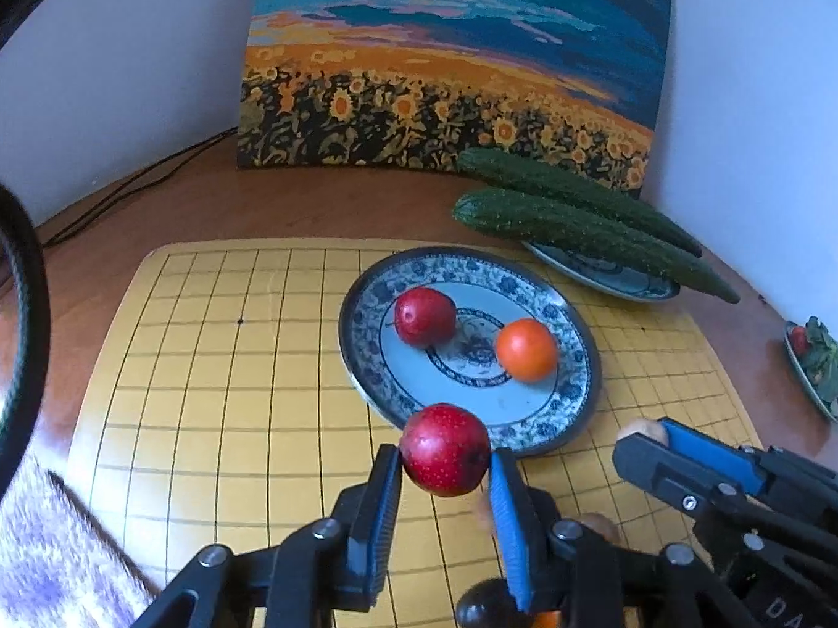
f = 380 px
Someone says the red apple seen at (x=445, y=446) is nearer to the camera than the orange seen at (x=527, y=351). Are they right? Yes.
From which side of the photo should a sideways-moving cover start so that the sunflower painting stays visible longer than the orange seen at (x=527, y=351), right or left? Right.
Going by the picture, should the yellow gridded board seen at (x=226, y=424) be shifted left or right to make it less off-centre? Right.
